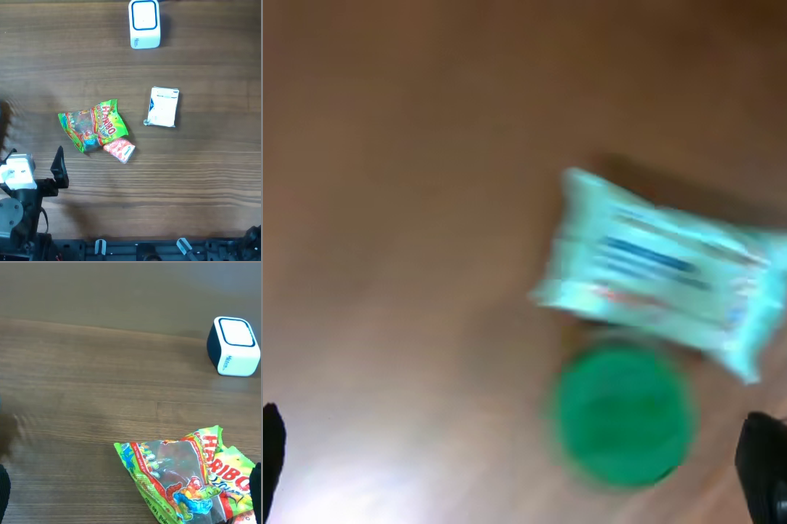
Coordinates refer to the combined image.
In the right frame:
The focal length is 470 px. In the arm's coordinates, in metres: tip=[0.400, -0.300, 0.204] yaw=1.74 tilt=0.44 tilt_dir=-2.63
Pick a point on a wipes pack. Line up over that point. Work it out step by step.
Wipes pack: at (668, 273)
Where the gripper would land: (564, 311)
Offset right in the image ≈ 0.063 m
Offset up in the image ≈ 0.025 m
Image right, in the arm's axes = (cos(yaw), sin(yaw)) = (cos(1.74), sin(1.74)) = (-0.168, 0.986)
Image up, in the arm's axes = (-sin(yaw), cos(yaw)) = (-0.986, -0.168)
Move = offset right × image right + offset up × image up = 0.063 × (-0.168, 0.986) + 0.025 × (-0.986, -0.168) = (-0.035, 0.058) m
Target = tip + move = (0.400, -0.300) + (-0.035, 0.058) = (0.365, -0.242) m
Length of the move = √((-0.035)² + 0.058²) = 0.068 m
Lined up already (within 0.02 m)? 0.068 ≥ 0.02, so no
